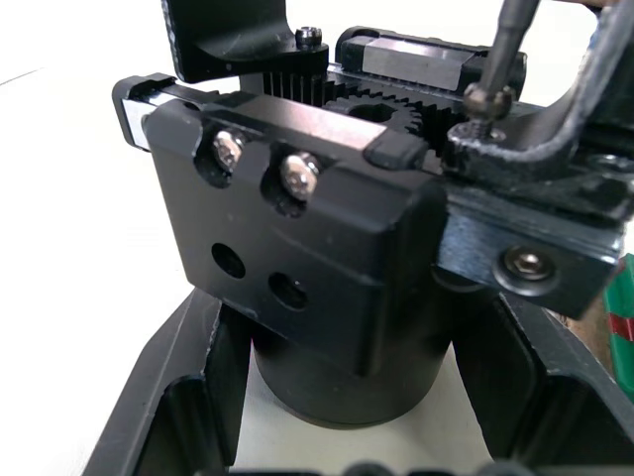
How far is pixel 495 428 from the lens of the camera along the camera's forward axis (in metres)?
0.066

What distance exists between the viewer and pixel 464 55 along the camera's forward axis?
0.208 feet

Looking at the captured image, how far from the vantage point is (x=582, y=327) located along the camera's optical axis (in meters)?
0.101

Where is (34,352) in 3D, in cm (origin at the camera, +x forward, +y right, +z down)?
(9.5, -6.9, 2.8)

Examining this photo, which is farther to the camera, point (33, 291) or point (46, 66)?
point (46, 66)

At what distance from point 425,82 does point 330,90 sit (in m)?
0.016

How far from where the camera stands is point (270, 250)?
49 millimetres

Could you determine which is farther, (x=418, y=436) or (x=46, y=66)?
(x=46, y=66)

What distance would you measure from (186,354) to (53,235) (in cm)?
9.2

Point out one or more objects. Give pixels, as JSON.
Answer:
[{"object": "small screw", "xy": [480, 97]}]

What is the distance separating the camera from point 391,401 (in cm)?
7.6

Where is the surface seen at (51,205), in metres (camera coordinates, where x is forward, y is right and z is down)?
(0.135, -0.091, -0.010)

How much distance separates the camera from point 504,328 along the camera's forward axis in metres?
0.064

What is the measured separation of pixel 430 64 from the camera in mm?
63

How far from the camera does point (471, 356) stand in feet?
0.240

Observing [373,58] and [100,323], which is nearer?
[373,58]

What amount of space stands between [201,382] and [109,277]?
0.071 metres
